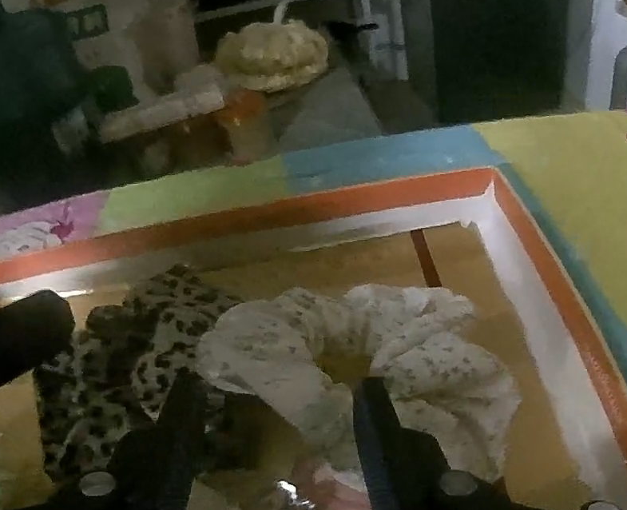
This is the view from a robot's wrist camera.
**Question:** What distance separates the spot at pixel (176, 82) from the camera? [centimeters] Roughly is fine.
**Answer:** 117 cm from the camera.

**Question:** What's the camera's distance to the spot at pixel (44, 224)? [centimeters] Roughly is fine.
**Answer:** 32 cm from the camera.

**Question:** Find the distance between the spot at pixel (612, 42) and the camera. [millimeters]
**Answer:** I'd estimate 1563 mm.

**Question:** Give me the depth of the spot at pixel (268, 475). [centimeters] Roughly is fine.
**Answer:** The depth is 13 cm.

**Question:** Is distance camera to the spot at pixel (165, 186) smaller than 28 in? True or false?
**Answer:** True

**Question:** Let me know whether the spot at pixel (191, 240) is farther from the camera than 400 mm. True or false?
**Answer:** False

